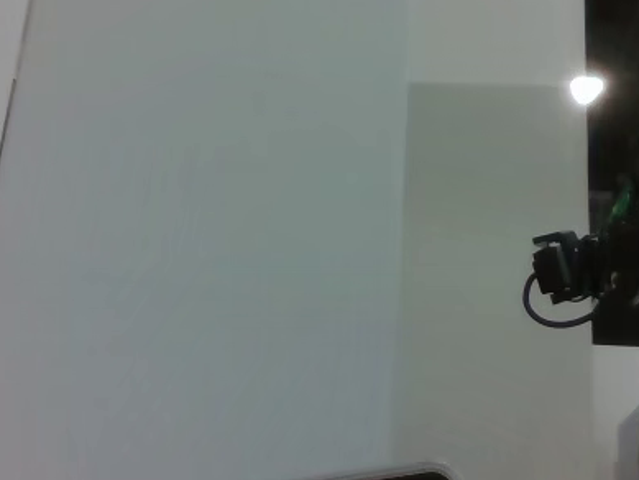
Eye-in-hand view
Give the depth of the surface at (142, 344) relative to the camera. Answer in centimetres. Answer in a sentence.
In camera coordinates, the surface at (142, 344) has a depth of 90.8 cm.
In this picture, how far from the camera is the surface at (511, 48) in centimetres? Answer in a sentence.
Seen from the camera, the surface at (511, 48) lies at a depth of 208.3 cm.
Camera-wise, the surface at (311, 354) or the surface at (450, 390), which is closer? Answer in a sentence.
Of the surface at (311, 354) and the surface at (450, 390), the one in front from the camera's view is the surface at (311, 354).
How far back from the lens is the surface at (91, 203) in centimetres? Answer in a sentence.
Seen from the camera, the surface at (91, 203) lies at a depth of 94.6 cm.
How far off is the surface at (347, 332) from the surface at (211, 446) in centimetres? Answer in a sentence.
A string stretched from the surface at (211, 446) to the surface at (347, 332) would measure 16.0 cm.
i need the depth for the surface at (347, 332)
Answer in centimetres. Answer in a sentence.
The distance between the camera and the surface at (347, 332) comes out to 92.6 cm.
